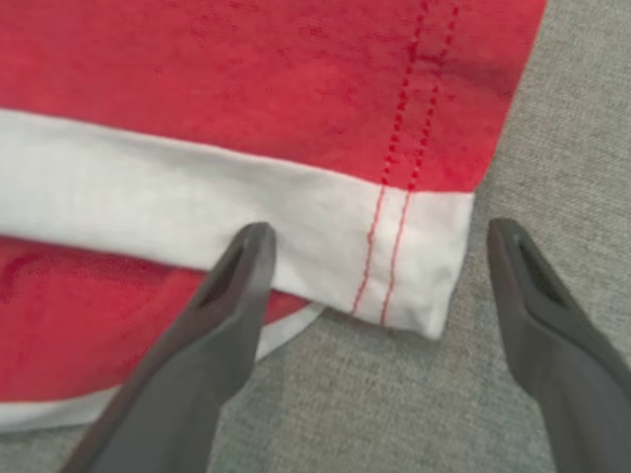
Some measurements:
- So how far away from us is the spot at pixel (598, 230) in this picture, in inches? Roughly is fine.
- 5 inches
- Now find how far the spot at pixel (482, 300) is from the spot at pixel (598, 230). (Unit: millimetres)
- 34 millimetres
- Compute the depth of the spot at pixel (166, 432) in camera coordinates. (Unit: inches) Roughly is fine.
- 3 inches
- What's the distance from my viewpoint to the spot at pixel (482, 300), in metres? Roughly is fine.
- 0.12 metres
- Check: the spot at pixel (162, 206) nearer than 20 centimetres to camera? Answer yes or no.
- yes
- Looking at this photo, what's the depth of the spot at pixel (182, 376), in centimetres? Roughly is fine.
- 7 centimetres
